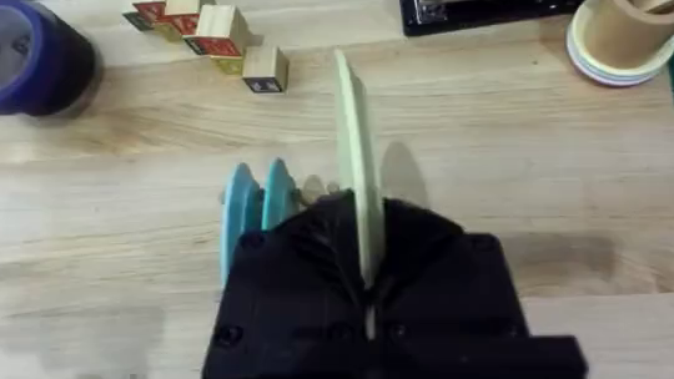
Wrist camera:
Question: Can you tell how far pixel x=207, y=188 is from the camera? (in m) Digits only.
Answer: 0.401

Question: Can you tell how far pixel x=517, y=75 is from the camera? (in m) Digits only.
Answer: 0.379

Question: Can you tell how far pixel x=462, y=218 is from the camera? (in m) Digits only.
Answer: 0.357

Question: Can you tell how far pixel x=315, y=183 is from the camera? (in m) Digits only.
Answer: 0.386

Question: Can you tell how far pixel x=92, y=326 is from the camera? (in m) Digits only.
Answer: 0.388

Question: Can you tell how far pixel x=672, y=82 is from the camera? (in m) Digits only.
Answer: 0.353

